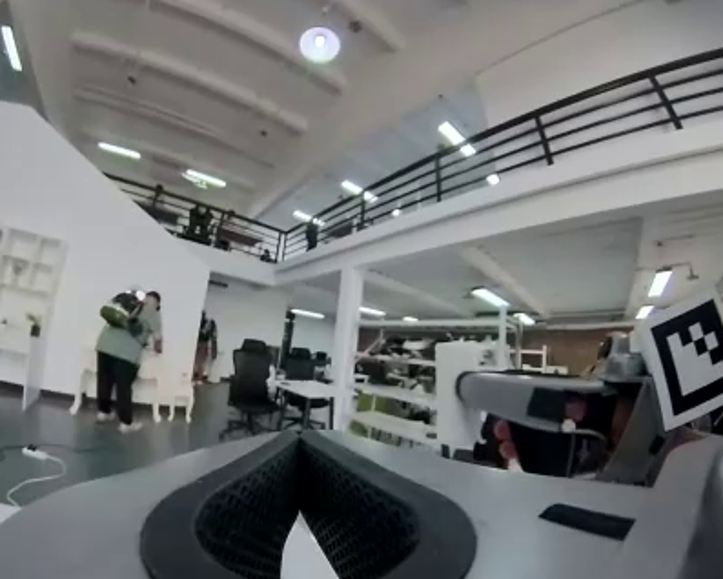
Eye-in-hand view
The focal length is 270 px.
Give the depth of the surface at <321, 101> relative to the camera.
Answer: 5829 mm
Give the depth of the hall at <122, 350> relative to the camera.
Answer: 2293 mm
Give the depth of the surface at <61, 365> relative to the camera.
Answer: 2049 mm
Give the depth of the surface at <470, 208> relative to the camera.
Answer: 3153 mm
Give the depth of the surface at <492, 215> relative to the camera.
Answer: 3080 mm
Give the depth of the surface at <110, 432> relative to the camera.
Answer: 1864 mm
